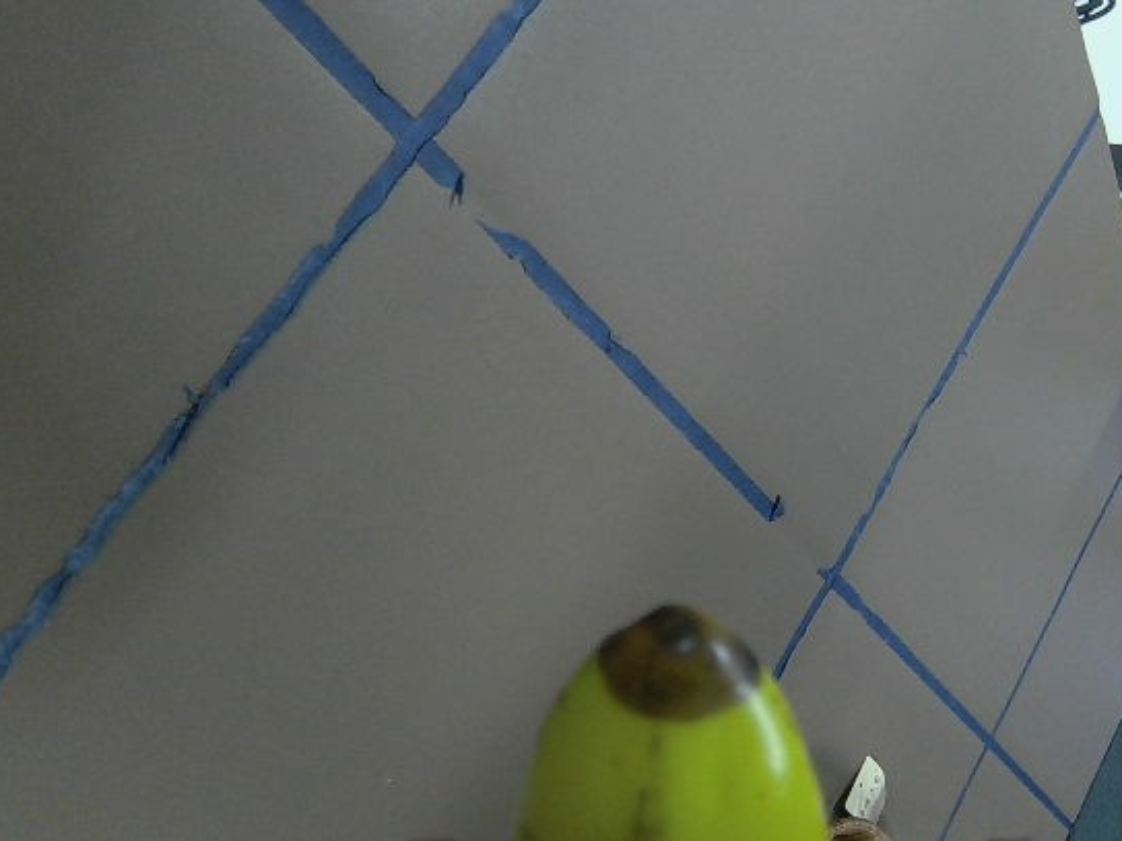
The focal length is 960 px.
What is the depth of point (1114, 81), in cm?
93.5
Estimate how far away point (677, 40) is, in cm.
39.7
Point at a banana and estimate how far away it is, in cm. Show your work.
Location: (673, 743)
Edges: (545, 723), (795, 723)
Apparent size = 795 − 545 = 250 px
Physical size ≈ 2.9 cm
Distance from the camera = focal length × physical size / apparent size = 960 × 2.9 / 250 = 11.1 cm
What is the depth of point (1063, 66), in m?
0.645
